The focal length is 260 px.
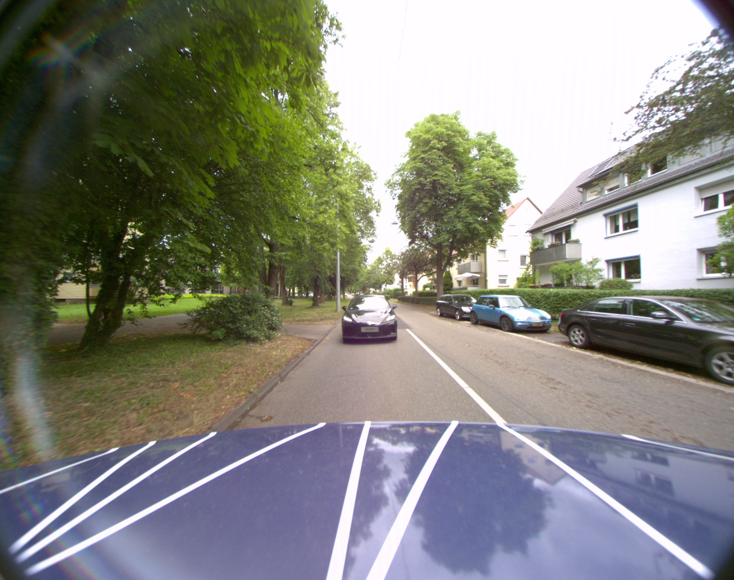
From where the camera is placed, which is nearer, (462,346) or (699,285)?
(462,346)

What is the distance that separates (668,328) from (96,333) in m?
12.0

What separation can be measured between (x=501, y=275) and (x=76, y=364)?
32.2 metres

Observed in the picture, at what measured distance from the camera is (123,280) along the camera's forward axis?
5523 millimetres

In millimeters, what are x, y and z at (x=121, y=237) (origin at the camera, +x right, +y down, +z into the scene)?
(-5243, -1181, 5483)

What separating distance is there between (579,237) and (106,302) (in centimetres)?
2405

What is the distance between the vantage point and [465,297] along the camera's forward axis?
1554cm

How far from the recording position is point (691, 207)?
39.4 ft

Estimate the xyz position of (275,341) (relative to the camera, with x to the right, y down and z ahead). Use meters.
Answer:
(-2.88, 1.52, 8.01)

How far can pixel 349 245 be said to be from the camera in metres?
37.7

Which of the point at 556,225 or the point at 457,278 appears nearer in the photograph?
the point at 556,225

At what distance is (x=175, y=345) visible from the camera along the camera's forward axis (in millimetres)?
7449

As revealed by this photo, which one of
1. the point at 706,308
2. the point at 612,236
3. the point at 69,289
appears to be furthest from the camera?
the point at 69,289

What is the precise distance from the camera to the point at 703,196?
11.8 m

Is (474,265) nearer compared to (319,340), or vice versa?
(319,340)

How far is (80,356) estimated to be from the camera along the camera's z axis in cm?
580

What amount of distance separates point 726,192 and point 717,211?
79 cm

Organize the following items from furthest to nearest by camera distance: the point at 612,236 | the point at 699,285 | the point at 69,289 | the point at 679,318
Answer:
the point at 69,289, the point at 612,236, the point at 699,285, the point at 679,318

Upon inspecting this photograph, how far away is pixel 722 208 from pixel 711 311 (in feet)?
37.5

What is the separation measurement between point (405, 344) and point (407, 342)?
0.39m

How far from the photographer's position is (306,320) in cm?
1417

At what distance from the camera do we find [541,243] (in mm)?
20961

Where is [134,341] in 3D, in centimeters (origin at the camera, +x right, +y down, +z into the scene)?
(-762, 157, 841)
